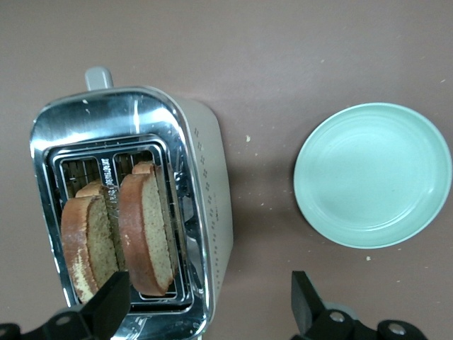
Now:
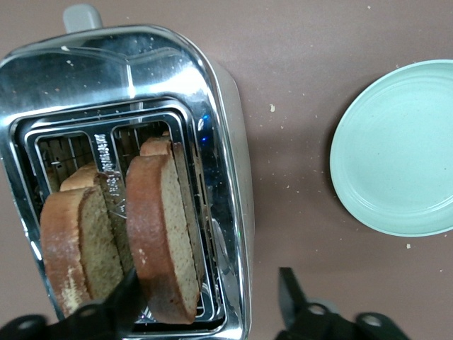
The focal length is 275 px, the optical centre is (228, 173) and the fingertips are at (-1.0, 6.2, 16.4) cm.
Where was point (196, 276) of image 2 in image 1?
[170, 265]
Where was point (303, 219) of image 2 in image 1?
[276, 233]
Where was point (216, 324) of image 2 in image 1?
[186, 306]
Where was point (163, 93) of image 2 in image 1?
[149, 131]
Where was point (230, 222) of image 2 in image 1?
[194, 223]
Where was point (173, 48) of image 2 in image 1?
[156, 102]
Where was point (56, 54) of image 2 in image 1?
[79, 104]
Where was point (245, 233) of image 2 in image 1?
[209, 234]
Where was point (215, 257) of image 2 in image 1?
[185, 250]
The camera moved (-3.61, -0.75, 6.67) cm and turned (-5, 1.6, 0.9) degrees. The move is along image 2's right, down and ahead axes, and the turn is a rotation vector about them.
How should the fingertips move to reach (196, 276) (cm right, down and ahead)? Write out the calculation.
Match in image 1: (170, 265)
Lens distortion: small
Corrected for the turn = (170, 265) rotated by (5, -1.6, -0.9) degrees = (165, 240)
Shift in y = 240 - 276 = -36 px
Pixels from centre = 240 - 173 = 67 px
Depth = (focal length * move down - pixels from centre * move ahead) / shift = (275 * (-0.75) - 67 * 6.67) / (-36) = (-206.25 - 446.89) / (-36) = -653.14 / (-36) = 18.1 cm
Right of the camera ≈ -2.2 cm
Down from the camera ≈ 6.9 cm
From the fingertips = (right, down, depth) - fingertips = (-2.2, 6.9, 18.1) - (-1.0, 6.2, 16.4) = (-1.2, 0.7, 1.7) cm
Would closing now pinch that exact spot? no
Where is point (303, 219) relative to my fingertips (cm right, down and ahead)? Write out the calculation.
Match in image 1: (276, 233)
Lens distortion: small
Corrected for the turn = (276, 233) rotated by (5, -1.6, -0.9) degrees = (268, 207)
Shift in x = 268 - 303 = -35 px
Pixels from centre = 268 - 228 = 40 px
Depth = (focal length * move right - pixels from centre * move ahead) / shift = (275 * (-3.61) - 40 * 6.67) / (-35) = (-992.75 - 266.8) / (-35) = -1259.55 / (-35) = 36.0 cm
Right of the camera ≈ 9.8 cm
Down from the camera ≈ 6.2 cm
From the fingertips = (right, down, depth) - fingertips = (9.8, 6.2, 36.0) - (-1.0, 6.2, 16.4) = (10.8, 0.0, 19.6) cm
Would closing now pinch that exact spot? no
